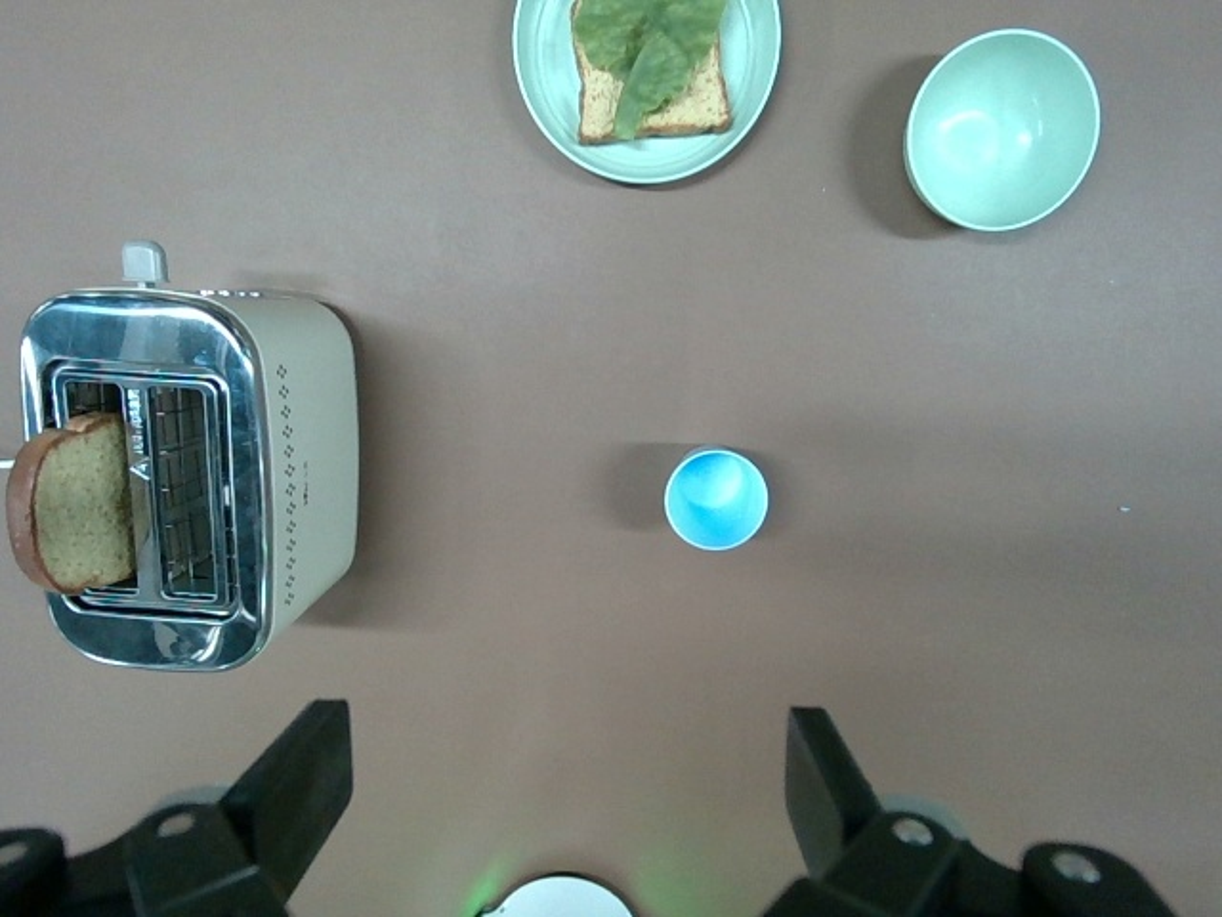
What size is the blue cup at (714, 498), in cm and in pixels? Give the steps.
True size ≈ 8.1 cm
Edges: (665, 498), (766, 498)
Apparent size = 766 - 665 = 101 px
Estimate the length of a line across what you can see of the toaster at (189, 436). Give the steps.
True size ≈ 25.4 cm
Edges: (189, 293), (189, 669)
Apparent size = 669 - 293 = 376 px
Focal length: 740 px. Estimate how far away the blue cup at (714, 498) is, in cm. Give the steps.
Depth = focal length * true size / apparent size = 740 * 8.1 / 101 = 59.3 cm
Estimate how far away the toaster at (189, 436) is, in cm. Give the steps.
Depth = focal length * true size / apparent size = 740 * 25.4 / 376 = 50.0 cm
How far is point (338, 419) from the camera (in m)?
0.58
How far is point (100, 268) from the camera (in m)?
0.61
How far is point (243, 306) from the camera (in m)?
0.48
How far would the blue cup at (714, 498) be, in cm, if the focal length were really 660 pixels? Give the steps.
Depth = focal length * true size / apparent size = 660 * 8.1 / 101 = 52.9 cm
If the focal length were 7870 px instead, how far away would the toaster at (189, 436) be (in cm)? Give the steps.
Depth = focal length * true size / apparent size = 7870 * 25.4 / 376 = 531.6 cm
